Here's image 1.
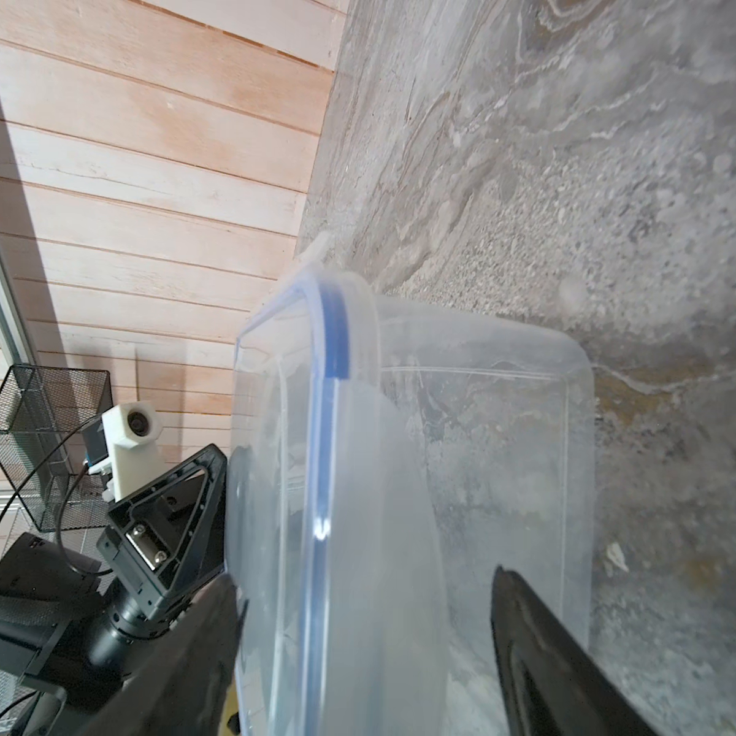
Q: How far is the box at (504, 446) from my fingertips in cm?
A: 8.6cm.
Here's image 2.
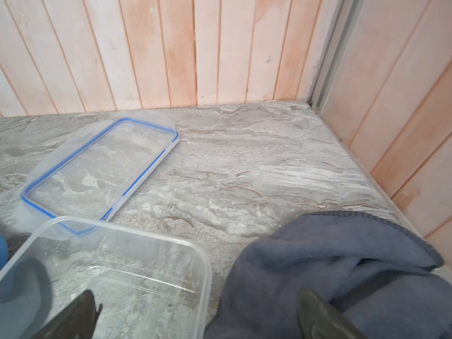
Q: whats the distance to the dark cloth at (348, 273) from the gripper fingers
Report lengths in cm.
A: 12.8cm.
